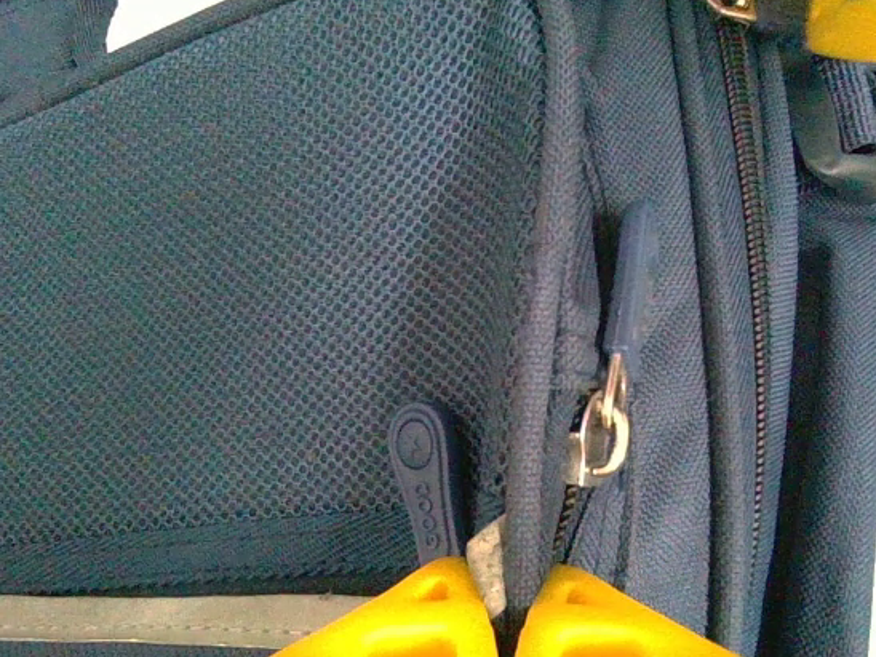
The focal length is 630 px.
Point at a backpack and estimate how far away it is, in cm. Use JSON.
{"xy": [299, 216], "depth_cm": 12.3}
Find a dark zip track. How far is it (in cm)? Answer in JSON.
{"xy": [740, 74], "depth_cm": 12.9}
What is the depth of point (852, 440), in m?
0.145
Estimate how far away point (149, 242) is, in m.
0.136
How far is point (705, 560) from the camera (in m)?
0.121
